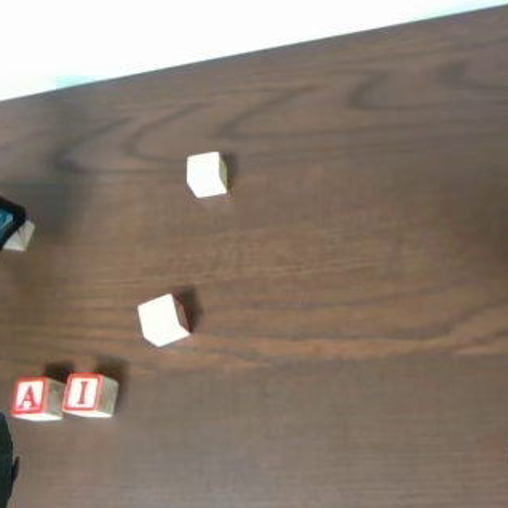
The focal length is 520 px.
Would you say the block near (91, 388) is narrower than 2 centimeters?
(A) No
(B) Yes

(A)

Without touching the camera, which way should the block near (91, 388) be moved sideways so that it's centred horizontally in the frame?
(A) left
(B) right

(B)

